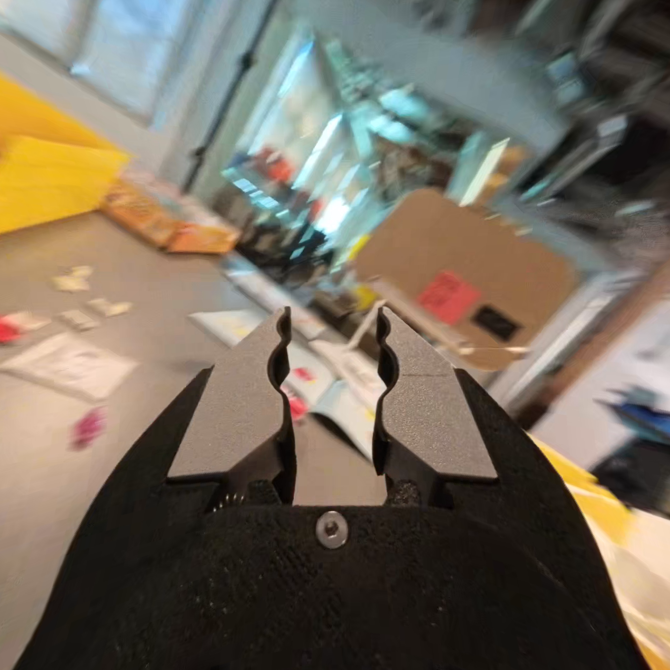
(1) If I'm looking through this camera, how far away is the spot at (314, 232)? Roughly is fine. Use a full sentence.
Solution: In camera coordinates, the spot at (314, 232) has a depth of 14 feet.
